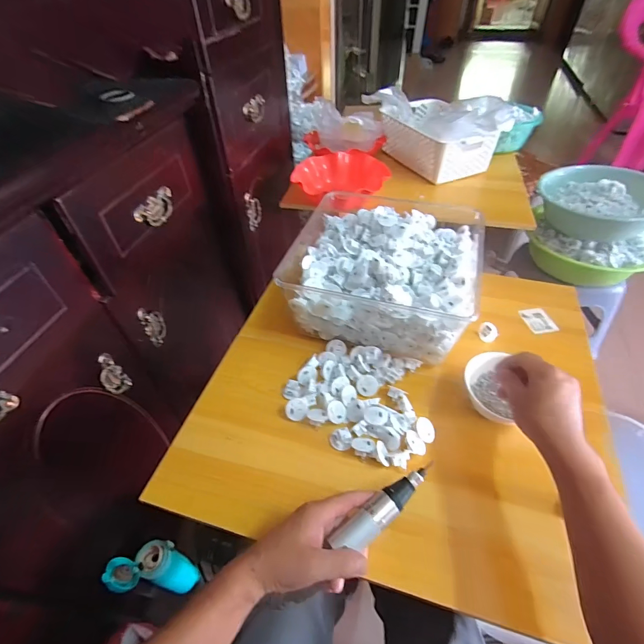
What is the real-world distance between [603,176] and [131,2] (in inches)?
41.53

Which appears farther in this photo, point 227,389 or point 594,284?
point 594,284

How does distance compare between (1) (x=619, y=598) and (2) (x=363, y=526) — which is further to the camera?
(2) (x=363, y=526)

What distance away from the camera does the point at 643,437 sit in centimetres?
76.3

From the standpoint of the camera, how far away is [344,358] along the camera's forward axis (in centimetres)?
60.8

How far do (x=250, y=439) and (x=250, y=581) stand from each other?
0.192 metres

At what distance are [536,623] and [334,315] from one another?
1.445 feet

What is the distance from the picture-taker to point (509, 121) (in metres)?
0.875

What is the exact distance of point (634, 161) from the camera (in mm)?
1522

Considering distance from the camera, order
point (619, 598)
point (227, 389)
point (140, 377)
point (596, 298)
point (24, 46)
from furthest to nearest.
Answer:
1. point (596, 298)
2. point (140, 377)
3. point (227, 389)
4. point (24, 46)
5. point (619, 598)

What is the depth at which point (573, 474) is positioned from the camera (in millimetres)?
358

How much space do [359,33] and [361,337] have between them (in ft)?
7.224

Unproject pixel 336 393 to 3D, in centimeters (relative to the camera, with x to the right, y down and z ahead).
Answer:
(2.3, 11.1, 56.7)

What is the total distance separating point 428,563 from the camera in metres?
0.434

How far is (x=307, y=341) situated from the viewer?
2.059 feet

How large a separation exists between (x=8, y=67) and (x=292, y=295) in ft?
1.340

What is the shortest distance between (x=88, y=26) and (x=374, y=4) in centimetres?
207.7

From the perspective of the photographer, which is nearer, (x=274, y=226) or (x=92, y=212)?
(x=92, y=212)

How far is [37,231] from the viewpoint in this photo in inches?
16.78

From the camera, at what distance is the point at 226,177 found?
740 millimetres

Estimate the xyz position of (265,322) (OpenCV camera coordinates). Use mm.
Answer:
(-102, 1, 657)

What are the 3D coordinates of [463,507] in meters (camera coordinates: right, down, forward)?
(0.213, 0.280, 0.552)

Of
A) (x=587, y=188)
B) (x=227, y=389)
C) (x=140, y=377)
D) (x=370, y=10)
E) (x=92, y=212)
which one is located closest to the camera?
(x=92, y=212)
